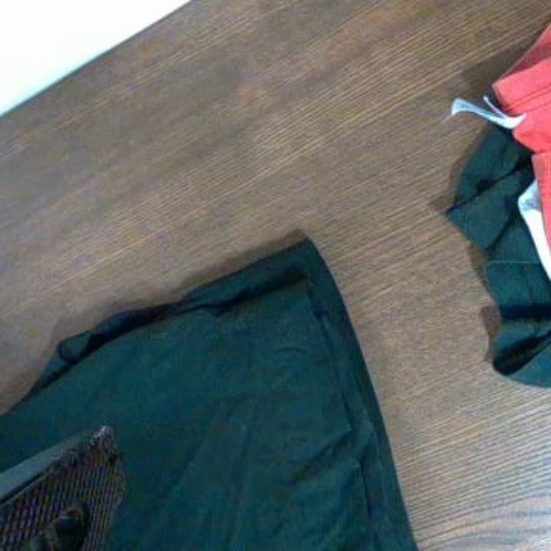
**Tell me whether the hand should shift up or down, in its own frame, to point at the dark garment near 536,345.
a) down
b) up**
a

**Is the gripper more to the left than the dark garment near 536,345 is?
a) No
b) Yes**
b

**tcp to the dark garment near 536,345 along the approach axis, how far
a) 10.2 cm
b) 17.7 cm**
b

